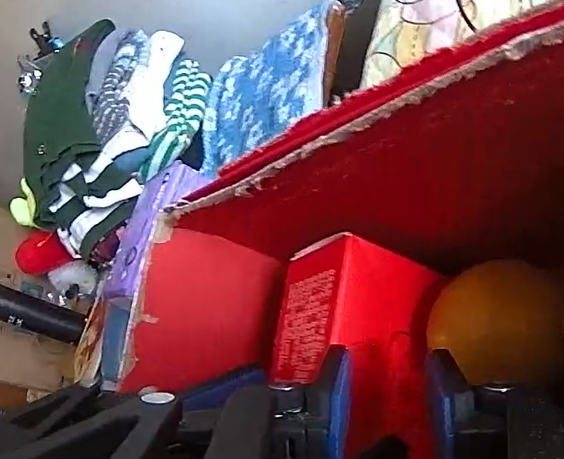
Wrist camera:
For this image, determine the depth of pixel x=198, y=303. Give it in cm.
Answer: 27.0 centimeters
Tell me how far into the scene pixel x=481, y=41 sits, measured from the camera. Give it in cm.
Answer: 12.5 centimeters
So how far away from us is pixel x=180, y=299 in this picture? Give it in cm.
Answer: 26.6 centimeters
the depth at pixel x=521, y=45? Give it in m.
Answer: 0.112 meters
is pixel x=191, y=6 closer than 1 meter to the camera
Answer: yes
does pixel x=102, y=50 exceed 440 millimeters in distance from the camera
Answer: yes
